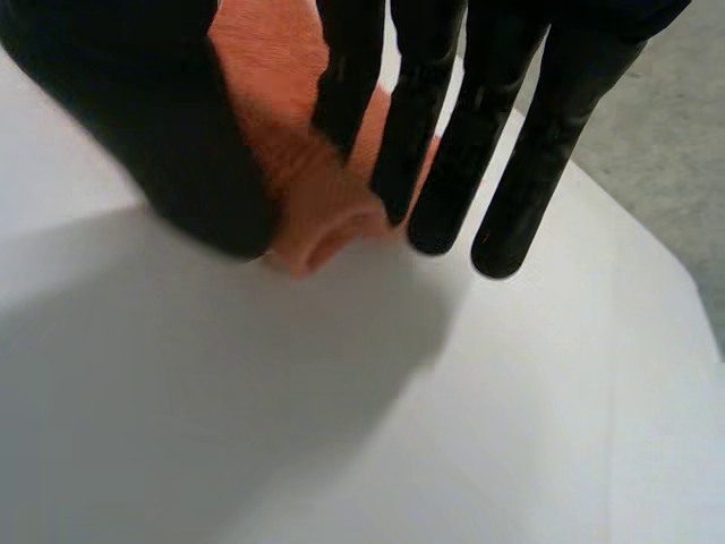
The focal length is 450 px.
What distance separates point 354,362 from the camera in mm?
135

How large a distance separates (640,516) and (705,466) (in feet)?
0.295

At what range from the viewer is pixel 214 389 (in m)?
0.108

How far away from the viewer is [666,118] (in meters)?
0.513

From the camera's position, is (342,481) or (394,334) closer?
(342,481)

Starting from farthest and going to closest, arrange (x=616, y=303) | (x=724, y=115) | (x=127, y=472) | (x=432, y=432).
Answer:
(x=724, y=115), (x=616, y=303), (x=432, y=432), (x=127, y=472)

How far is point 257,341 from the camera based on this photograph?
121 mm

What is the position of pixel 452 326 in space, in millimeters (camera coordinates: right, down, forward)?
(36, 22, 170)

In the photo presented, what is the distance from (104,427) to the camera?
0.303 ft

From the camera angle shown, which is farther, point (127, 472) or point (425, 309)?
point (425, 309)

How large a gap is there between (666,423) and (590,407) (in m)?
0.070

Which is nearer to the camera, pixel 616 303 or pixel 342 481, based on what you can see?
pixel 342 481

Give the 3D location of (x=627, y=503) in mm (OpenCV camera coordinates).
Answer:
(101, 89, 167)

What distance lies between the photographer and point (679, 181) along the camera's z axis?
0.529 meters

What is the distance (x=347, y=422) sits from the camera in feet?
0.397

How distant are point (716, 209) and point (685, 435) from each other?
414 millimetres

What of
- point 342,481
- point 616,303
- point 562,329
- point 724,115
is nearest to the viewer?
point 342,481

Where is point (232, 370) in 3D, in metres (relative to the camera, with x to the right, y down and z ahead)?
(-0.032, 0.026, 0.113)

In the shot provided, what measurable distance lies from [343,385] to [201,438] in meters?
0.042

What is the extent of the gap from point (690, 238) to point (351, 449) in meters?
0.600

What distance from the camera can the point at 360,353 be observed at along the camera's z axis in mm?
138

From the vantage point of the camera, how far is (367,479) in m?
0.114

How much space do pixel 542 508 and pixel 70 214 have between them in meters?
0.162
